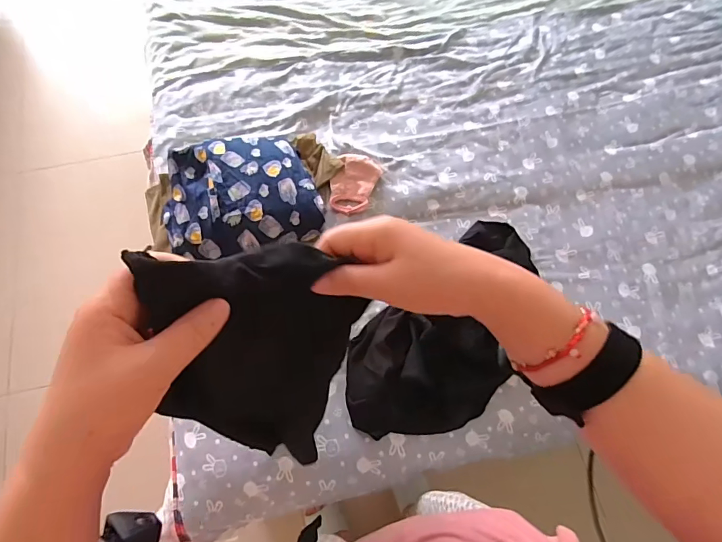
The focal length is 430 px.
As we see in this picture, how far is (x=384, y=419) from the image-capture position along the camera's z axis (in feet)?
2.527

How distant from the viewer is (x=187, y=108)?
101.1cm

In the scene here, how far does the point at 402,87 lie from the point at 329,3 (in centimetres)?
35.1

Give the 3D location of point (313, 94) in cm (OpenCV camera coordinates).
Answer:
(-12.1, -43.6, 108.0)

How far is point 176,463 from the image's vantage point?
0.763 m

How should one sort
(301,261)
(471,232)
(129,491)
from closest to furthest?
1. (301,261)
2. (129,491)
3. (471,232)

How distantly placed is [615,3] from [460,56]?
49.8 centimetres

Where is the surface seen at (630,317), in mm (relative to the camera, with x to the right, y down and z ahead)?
(552, 97, 935)

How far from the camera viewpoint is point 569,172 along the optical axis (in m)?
1.056

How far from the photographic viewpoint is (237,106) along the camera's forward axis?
1035mm

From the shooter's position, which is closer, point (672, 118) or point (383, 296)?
point (383, 296)

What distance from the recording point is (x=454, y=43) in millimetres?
1166

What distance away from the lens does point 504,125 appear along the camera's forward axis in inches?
42.51

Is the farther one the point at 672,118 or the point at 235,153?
the point at 672,118

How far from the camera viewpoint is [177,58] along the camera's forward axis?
1.080 m

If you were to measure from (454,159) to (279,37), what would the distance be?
56.3cm

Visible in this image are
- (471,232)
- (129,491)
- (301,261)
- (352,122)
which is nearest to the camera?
(301,261)

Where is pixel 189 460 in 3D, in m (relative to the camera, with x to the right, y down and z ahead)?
(-0.311, 0.341, 0.753)

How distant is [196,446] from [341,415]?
26.7 centimetres

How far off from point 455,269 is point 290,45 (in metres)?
1.051

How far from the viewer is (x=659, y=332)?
0.922 m

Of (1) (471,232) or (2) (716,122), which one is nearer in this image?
(1) (471,232)

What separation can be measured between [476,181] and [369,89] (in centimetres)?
35.2
